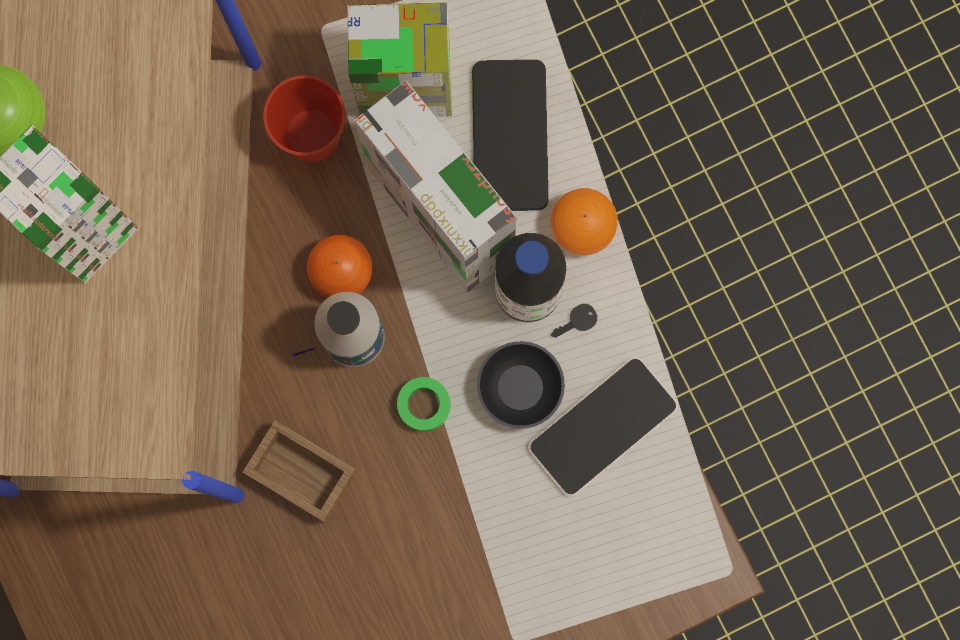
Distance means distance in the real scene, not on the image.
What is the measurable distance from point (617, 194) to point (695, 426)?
320 mm

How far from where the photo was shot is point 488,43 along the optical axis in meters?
2.080

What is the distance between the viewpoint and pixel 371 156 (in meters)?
1.942

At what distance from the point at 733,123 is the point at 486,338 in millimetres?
773

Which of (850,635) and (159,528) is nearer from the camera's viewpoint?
(159,528)

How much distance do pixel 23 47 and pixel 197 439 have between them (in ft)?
1.480

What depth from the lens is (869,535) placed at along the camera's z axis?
2.614 metres

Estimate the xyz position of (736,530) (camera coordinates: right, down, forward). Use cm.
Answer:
(32.9, 27.0, 261.6)

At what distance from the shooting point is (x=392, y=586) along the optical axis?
2.011m

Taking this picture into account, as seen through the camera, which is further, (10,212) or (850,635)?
(850,635)

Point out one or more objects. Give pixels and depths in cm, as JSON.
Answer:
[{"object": "box", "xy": [400, 53], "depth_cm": 189.2}]

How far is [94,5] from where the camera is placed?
1.772 meters

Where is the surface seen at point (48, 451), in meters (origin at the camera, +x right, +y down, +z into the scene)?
(-0.365, 0.111, 1.722)

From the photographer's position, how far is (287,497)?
6.523 ft

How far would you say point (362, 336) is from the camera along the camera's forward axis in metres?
1.920

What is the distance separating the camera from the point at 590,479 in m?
2.014

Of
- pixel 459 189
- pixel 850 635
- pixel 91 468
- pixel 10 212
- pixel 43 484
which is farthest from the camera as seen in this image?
pixel 850 635

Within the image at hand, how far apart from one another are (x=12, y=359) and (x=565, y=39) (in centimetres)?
116.7
